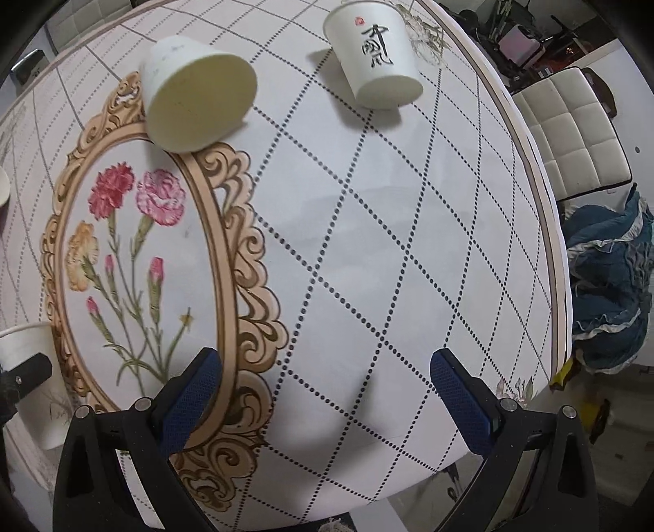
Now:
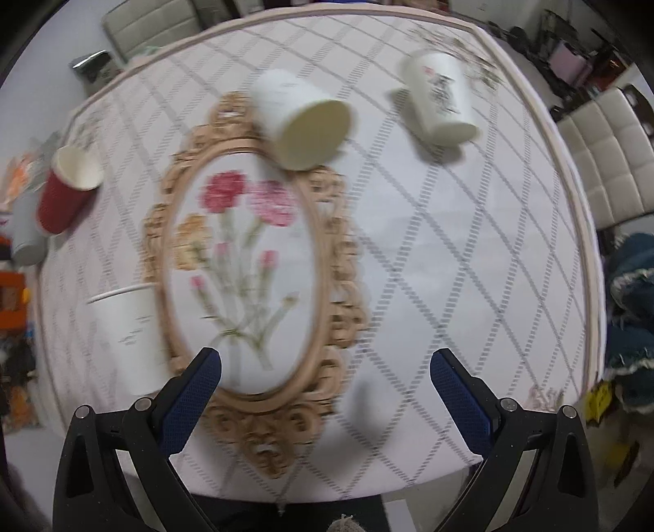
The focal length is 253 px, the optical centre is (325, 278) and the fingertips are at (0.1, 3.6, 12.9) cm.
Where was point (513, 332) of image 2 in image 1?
[470, 326]
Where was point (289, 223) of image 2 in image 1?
[178, 220]
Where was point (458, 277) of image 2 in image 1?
[402, 268]
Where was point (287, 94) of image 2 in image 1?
[169, 58]
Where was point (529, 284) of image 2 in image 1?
[488, 267]
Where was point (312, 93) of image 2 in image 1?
[198, 51]
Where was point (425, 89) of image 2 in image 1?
[353, 42]
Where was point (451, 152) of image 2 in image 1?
[388, 116]
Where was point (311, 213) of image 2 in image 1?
[204, 203]
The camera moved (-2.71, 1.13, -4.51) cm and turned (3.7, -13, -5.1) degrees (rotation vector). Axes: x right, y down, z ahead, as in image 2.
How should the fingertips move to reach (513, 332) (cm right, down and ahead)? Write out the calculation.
Match in image 1: (470, 326)
Lens distortion: too large to triangulate
Estimated depth ≈ 19.4 cm
Right of the camera ≈ 18.6 cm
Down from the camera ≈ 5.4 cm
Offset = (right, down, depth) - fingertips = (18.6, 5.4, 19.4) - (0.1, 3.6, 12.9) = (18.5, 1.8, 6.5) cm
Between the fingers? no
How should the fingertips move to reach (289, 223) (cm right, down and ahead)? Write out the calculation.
Match in image 1: (178, 220)
Lens distortion: too large to triangulate
Estimated depth ≈ 20.6 cm
Right of the camera = (x - centre x) × depth / focal length = (289 - 325) × 20.6 / 253 = -2.9 cm
Down from the camera = (y - centre y) × depth / focal length = (223 - 278) × 20.6 / 253 = -4.5 cm
Offset = (right, down, depth) - fingertips = (-2.9, -4.5, 20.6) - (0.1, 3.6, 12.9) = (-3.0, -8.1, 7.7) cm
Between the fingers? no
